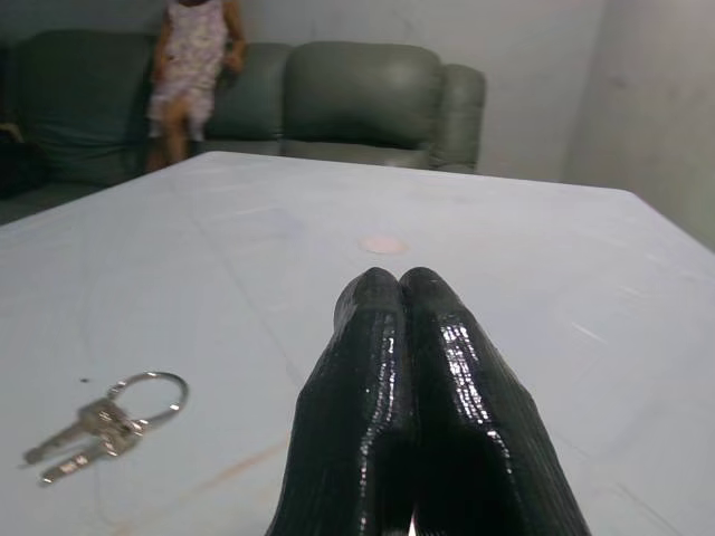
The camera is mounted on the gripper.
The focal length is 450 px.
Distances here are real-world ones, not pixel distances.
[request] The point at (84, 469) from the point at (34, 459), distance?
[reply] Estimated: 2.4 cm.
[request] Find the distance between the keys @ (98, 427) and the camera.
[reply] The keys @ (98, 427) sit about 21.6 cm away.
[request] What's the depth to the point at (167, 259)?
[reply] 39.4 cm.
[request] From this vantage point, how far off is the point at (34, 459)?
[reply] 19.8 cm from the camera.
[request] what is distance of the point at (221, 467) to the camera
[reply] 20.2 cm, roughly.
[request] Work out how far the point at (589, 402) is from the camera's viewpoint.
[reply] Its depth is about 26.1 cm.
